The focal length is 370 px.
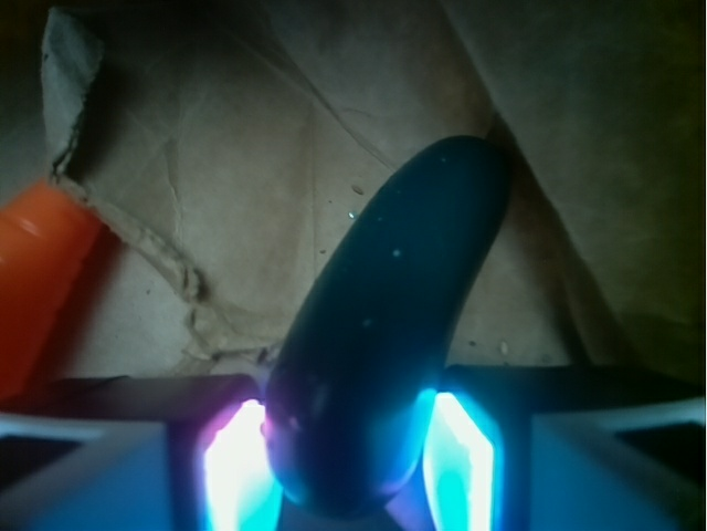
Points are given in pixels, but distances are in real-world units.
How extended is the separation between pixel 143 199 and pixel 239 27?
0.147 ft

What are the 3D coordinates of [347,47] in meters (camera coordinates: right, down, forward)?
(0.002, -0.047, 0.074)

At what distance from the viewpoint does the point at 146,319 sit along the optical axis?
0.066 metres

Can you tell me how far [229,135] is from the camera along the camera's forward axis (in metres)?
0.072

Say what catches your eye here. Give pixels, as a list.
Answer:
- plastic pickle [381,331]

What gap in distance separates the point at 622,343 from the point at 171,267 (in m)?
0.076

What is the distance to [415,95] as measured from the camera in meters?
0.073

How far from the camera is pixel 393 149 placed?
0.080 metres

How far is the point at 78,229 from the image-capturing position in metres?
0.061

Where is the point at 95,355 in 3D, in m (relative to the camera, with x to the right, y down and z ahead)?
(-0.043, 0.015, 0.063)

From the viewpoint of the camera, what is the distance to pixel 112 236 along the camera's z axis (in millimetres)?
68

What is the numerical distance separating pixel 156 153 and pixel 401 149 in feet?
0.163

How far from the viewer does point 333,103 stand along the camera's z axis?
80 mm

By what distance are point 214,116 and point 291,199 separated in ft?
0.074

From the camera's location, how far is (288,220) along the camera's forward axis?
74mm
